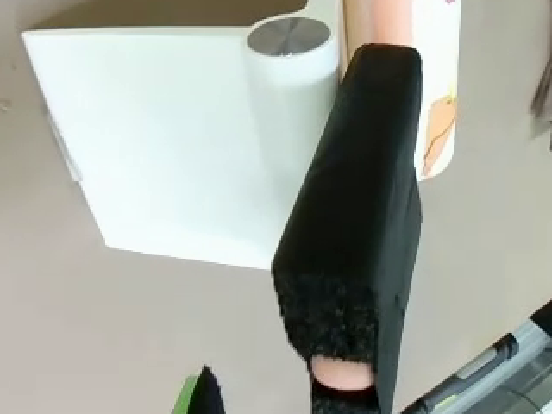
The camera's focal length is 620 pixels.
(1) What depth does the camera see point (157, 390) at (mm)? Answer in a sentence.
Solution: It's 338 millimetres away.
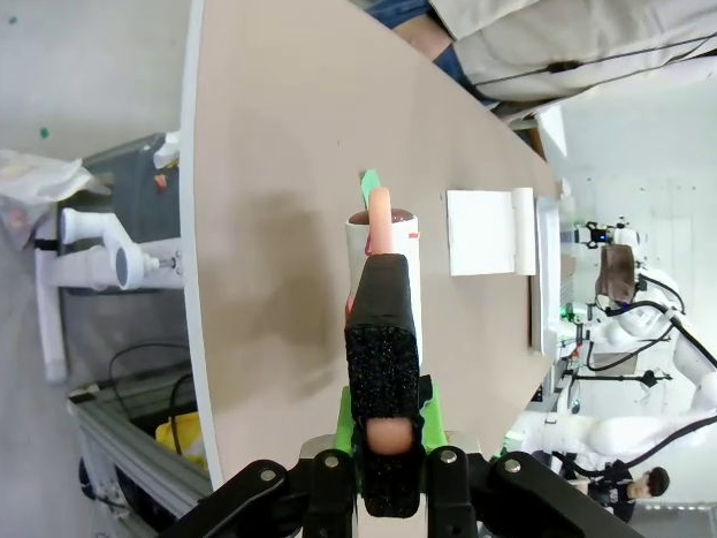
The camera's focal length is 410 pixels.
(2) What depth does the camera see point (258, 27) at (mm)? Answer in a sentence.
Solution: It's 244 millimetres away.
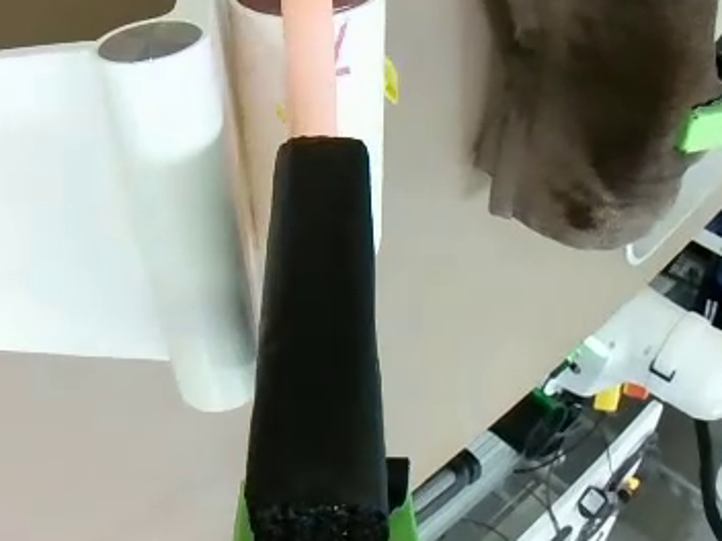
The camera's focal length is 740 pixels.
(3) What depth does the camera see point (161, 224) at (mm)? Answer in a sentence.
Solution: It's 165 millimetres away.
